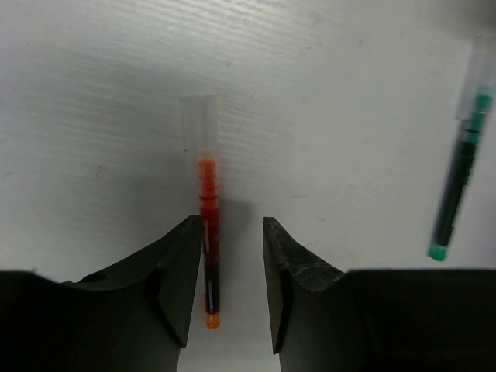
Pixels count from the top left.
- Looking at this frame, how far are the fingertips from the green pen at (459, 187)?
- 14.5 cm
- is the red pen at (208, 225) more right than the gripper fingers
- No
